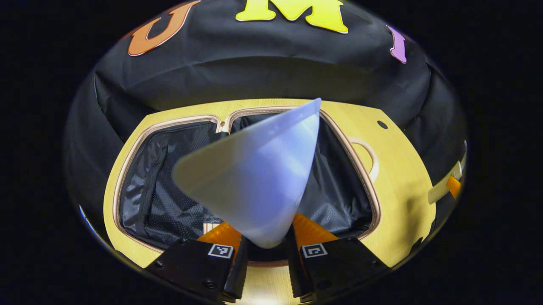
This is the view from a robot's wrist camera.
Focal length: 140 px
farther object (pixel (322, 80) | pixel (174, 153)) = pixel (322, 80)
distance camera to pixel (206, 230) = 115 mm
line length pixel (206, 230) to pixel (174, 153) = 172 mm
closer to camera (pixel (379, 181) vs pixel (314, 219)) = pixel (314, 219)
estimated depth of pixel (244, 124) = 277 mm
pixel (194, 67) distance from lens = 266 mm
